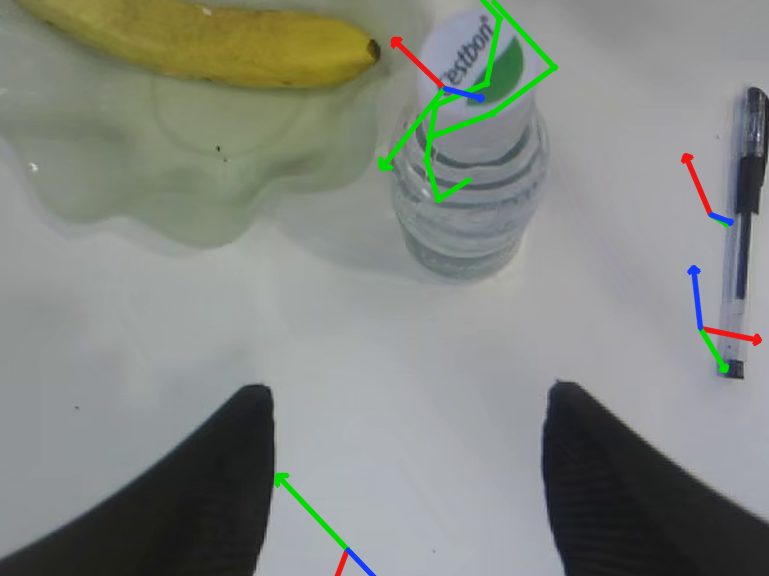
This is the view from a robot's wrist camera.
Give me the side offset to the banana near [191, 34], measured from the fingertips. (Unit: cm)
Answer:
left by 11.2 cm
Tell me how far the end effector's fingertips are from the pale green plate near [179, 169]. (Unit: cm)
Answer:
about 27.3 cm
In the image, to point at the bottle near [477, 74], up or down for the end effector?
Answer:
up
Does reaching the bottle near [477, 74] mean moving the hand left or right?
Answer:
right
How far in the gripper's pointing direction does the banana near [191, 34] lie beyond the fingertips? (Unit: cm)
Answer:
about 25.4 cm
